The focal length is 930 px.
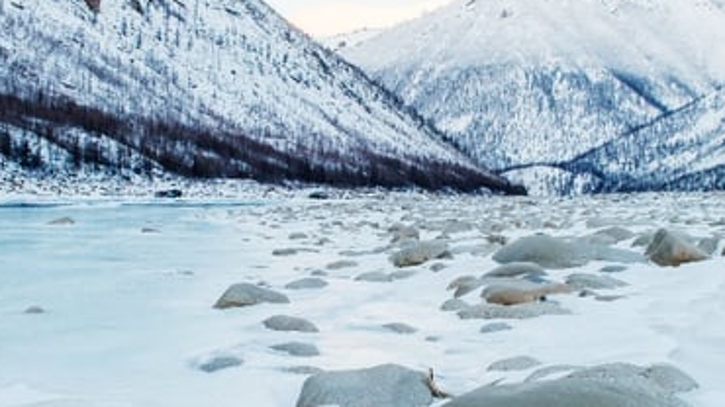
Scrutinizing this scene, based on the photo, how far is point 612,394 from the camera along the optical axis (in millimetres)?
4215

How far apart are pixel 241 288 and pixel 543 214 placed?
73.8ft

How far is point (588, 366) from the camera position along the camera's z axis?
20.3 ft

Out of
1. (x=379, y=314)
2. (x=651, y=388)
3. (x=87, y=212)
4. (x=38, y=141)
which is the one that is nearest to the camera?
(x=651, y=388)

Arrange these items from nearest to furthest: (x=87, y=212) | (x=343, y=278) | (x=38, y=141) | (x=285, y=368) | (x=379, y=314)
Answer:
1. (x=285, y=368)
2. (x=379, y=314)
3. (x=343, y=278)
4. (x=87, y=212)
5. (x=38, y=141)

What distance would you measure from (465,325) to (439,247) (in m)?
5.50

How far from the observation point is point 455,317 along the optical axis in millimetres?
8966

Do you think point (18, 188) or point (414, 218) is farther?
point (18, 188)

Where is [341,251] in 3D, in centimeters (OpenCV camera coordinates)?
(-36, 85, 1648)

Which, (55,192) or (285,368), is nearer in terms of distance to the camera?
(285,368)

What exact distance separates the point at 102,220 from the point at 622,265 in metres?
20.7

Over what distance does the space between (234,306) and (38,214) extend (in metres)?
25.0

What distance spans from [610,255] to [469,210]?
1148 inches

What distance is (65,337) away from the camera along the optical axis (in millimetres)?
8289

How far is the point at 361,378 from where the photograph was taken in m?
5.75

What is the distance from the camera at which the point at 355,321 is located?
8.91 metres

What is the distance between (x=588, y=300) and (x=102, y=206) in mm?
36180

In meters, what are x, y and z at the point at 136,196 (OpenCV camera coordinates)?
(-13.74, -0.42, 57.04)

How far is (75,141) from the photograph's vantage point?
7683 cm

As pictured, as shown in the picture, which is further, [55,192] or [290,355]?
[55,192]

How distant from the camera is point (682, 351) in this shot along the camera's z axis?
696cm

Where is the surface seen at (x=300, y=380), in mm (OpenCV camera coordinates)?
(-428, 1240, 6529)

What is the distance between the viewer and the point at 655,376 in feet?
19.2
